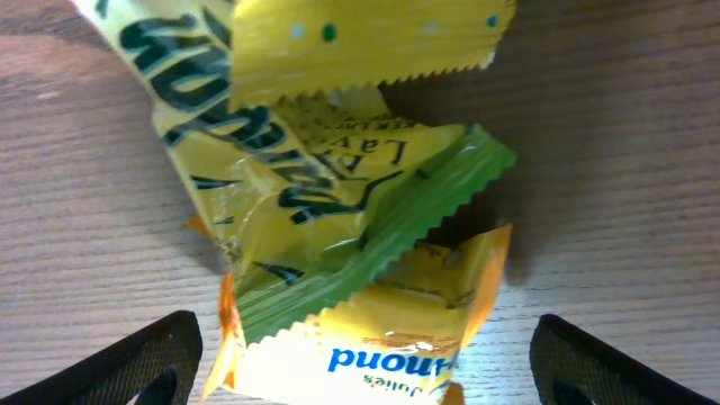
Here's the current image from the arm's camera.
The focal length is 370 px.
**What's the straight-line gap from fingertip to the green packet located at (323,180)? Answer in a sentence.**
Measured at the fingertips, my distance to the green packet located at (323,180) is 2.2 inches.

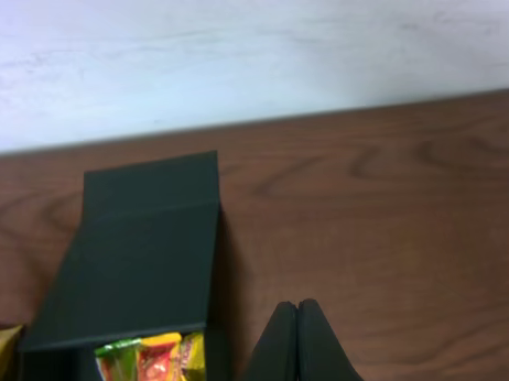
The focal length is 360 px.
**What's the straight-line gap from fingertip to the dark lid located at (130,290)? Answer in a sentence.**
Measured at the fingertips, my distance to the dark lid located at (130,290) is 14.3 inches.

